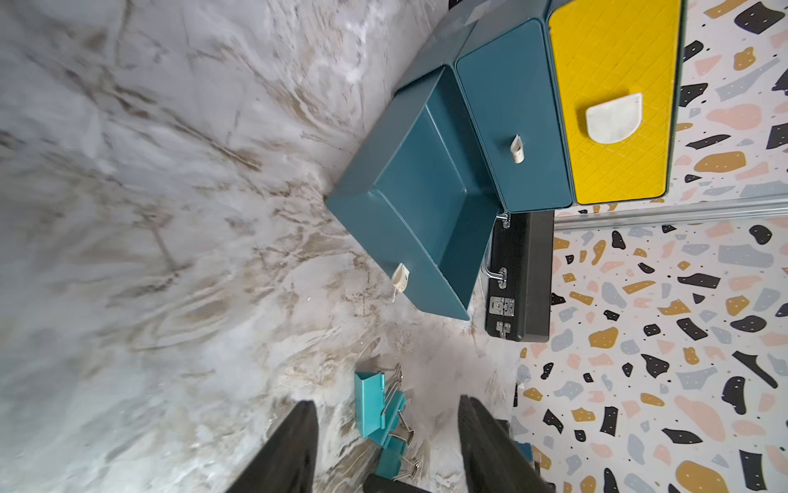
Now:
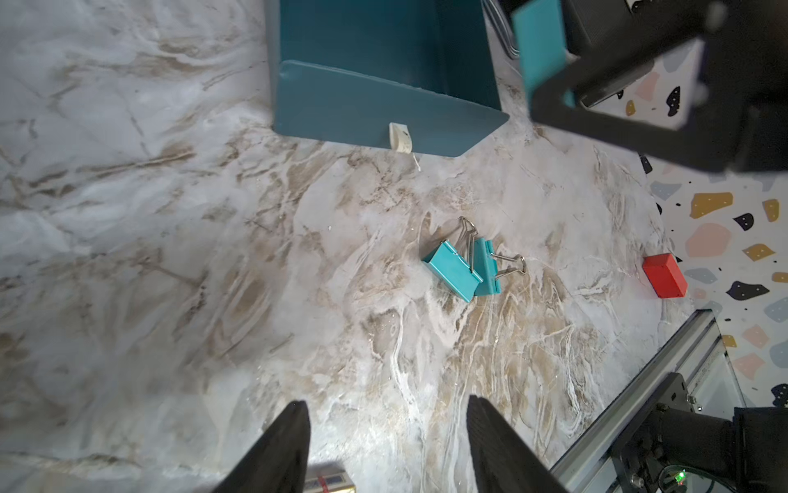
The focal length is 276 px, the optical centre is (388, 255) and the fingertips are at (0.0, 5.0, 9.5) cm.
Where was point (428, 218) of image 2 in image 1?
[376, 342]
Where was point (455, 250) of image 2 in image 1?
[383, 386]
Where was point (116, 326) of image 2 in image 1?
[66, 252]
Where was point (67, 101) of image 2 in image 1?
[204, 63]
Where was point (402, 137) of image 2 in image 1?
[403, 279]
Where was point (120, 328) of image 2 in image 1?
[68, 257]
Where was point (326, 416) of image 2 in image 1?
[178, 478]
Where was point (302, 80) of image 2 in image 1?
[376, 204]
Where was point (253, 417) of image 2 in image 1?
[110, 436]
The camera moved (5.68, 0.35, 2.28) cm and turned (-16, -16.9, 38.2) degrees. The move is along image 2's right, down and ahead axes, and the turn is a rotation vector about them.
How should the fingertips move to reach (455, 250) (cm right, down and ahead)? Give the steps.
Same point in image 1: (383, 386)
Lens distortion: small, but non-square pixels can throw off triangulation
Depth ≈ 23.5 cm
Right of the camera = (x − centre x) × depth ÷ focal length = (455 − 388) × 23.5 ÷ 276 = 5.7 cm
Down from the camera = (y − centre y) × depth ÷ focal length = (250 − 255) × 23.5 ÷ 276 = -0.4 cm
Offset = (right, down, depth) − fingertips = (5.7, -0.4, 23.5) − (0.0, 5.0, 9.5) = (5.7, -5.4, 14.0) cm
Would closing now pinch that exact spot? no
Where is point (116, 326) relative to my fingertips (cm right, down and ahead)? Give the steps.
Same point in image 1: (66, 252)
Lens distortion: small
With the camera's turn undone = (66, 252) rotated by (16, 16.9, -38.2) degrees = (243, 318)
Shift in x = 243 − 116 = 127 px
Pixels from centre = 243 − 388 = -145 px
Depth = (focal length × move right − pixels from centre × move ahead) ÷ shift = (276 × 5.68 − (-145) × 2.28) ÷ 127 = (1567.68 − (-330.6)) ÷ 127 = 1898.28 ÷ 127 = 14.9 cm
Right of the camera ≈ -14.7 cm
Down from the camera ≈ 3.6 cm
Offset = (right, down, depth) − fingertips = (-14.7, 3.6, 14.9) − (0.0, 5.0, 9.5) = (-14.7, -1.4, 5.4) cm
Would closing now pinch that exact spot? no
